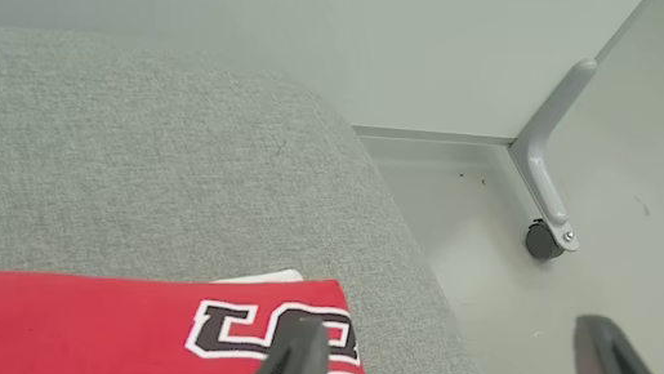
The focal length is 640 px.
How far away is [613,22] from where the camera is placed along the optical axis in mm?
872

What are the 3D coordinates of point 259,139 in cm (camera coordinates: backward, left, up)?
(-35.7, 3.7, 2.4)

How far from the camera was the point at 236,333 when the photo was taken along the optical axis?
0.688 ft

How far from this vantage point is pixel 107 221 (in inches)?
11.33

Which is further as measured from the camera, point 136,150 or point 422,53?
point 422,53

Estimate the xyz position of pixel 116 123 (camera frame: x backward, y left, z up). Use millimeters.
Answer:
(-330, 101, 29)

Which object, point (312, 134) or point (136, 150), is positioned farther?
point (312, 134)

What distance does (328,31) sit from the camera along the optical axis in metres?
0.727

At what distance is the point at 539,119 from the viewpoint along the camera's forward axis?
0.939 m

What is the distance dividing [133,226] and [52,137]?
5.9cm

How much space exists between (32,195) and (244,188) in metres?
0.091

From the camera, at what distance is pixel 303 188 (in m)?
0.343

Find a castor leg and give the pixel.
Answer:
(549, 197)

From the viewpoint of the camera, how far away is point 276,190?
0.336m

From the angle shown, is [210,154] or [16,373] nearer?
[16,373]

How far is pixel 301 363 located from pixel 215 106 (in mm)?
287

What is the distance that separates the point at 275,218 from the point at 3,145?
119 millimetres

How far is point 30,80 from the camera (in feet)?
1.086
